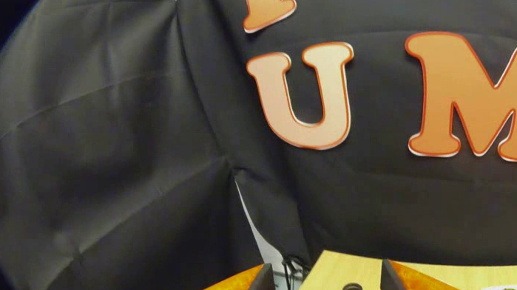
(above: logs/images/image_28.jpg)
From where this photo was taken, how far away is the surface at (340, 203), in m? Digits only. 0.655
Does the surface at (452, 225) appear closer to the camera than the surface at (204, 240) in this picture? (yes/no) Yes
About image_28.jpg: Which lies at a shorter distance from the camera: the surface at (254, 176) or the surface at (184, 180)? surface at (184, 180)
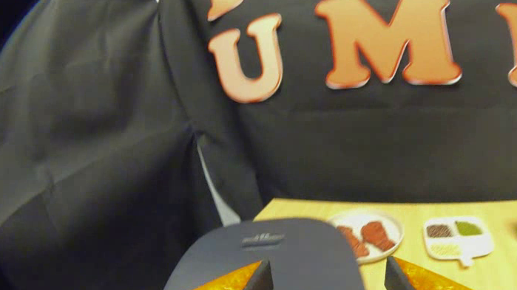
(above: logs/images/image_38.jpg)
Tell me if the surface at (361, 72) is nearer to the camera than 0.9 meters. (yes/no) Yes
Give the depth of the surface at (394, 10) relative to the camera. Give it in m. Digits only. 0.437
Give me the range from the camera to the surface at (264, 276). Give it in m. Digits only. 0.129
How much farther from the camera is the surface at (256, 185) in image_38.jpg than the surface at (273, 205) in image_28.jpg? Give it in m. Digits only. 0.153
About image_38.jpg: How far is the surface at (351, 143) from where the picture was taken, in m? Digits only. 0.656
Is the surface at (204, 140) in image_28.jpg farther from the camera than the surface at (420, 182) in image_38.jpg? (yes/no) Yes
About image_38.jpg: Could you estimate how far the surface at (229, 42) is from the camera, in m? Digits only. 0.802
